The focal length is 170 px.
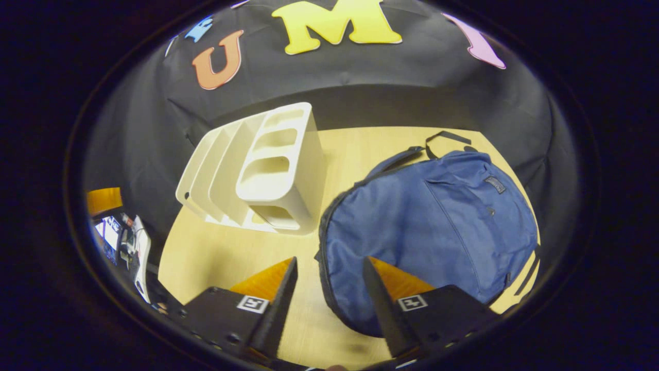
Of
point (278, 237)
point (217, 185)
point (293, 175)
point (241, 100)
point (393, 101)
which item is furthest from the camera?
point (241, 100)

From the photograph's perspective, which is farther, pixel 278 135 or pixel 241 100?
pixel 241 100

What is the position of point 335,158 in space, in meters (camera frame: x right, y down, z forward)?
(0.027, -0.147, 0.501)

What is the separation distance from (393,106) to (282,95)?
0.398m

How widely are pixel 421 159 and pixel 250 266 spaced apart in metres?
0.549

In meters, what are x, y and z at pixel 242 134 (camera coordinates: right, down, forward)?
(-0.219, -0.200, 0.372)

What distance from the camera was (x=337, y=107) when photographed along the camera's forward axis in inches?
20.42

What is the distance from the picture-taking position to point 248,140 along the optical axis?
39.1 centimetres

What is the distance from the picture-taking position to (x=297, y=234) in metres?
0.362

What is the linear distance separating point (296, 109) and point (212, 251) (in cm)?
49.4

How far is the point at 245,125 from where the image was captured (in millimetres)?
383

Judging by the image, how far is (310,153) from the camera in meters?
0.319

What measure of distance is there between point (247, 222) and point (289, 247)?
0.502ft

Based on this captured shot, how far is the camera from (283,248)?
35.3 cm

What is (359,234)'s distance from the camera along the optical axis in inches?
11.41

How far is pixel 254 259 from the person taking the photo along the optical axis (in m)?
0.352

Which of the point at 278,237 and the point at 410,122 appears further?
the point at 410,122

